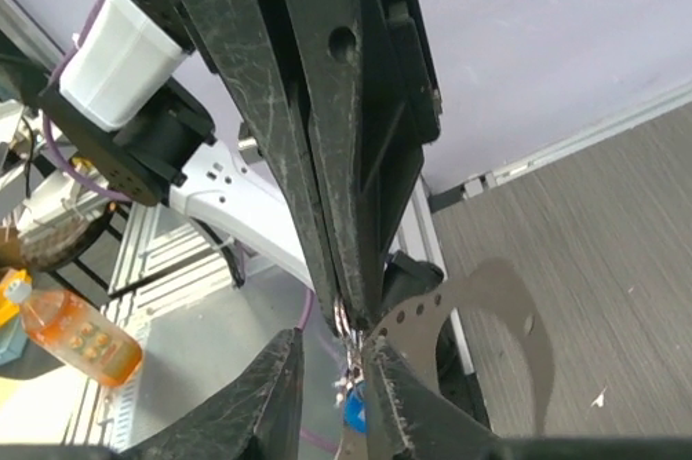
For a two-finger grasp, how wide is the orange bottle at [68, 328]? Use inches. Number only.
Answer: 3.1
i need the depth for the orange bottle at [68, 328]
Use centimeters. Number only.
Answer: 77.1
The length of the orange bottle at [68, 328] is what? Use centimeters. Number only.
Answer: 20.0
